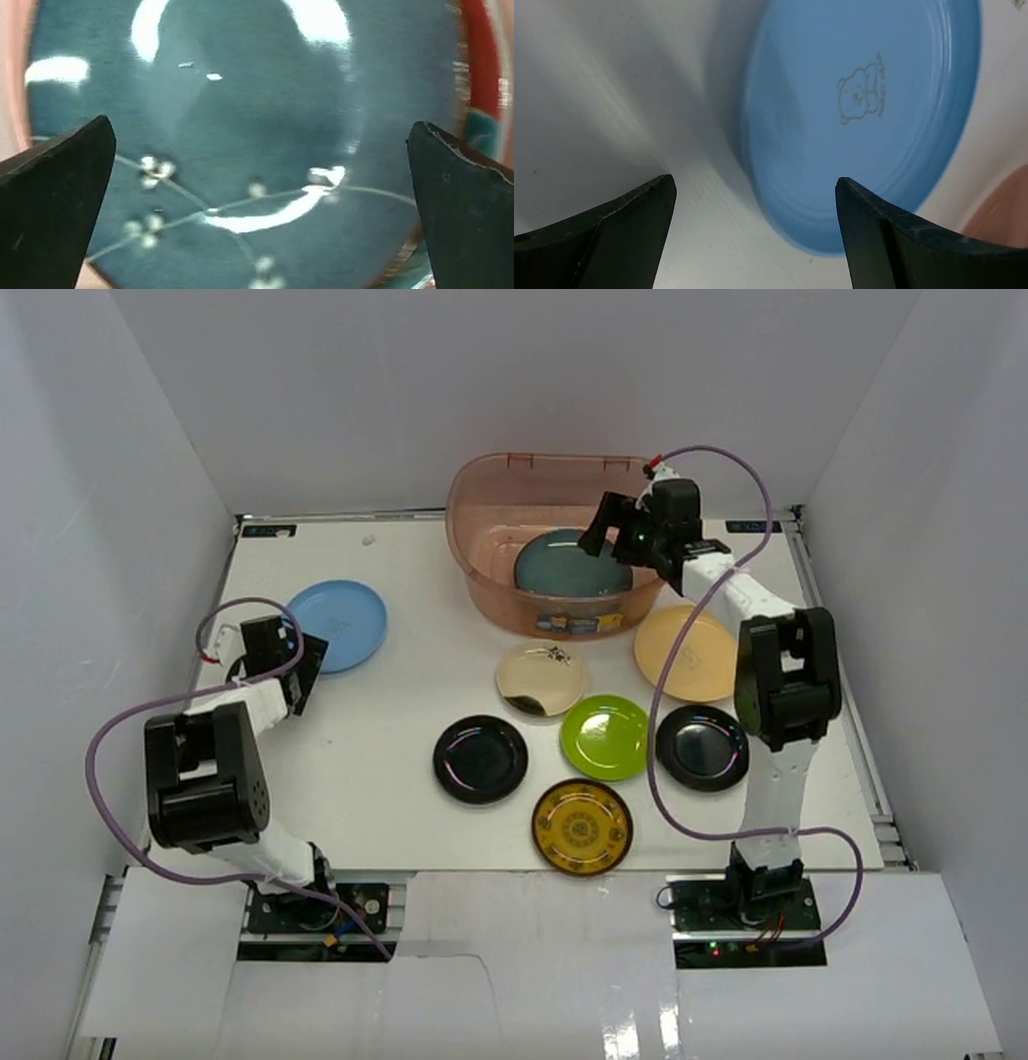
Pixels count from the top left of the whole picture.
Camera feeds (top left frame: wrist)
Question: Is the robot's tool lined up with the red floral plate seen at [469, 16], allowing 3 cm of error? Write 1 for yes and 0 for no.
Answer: 0

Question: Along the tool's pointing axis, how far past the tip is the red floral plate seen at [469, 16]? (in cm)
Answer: Around 4.4 cm forward.

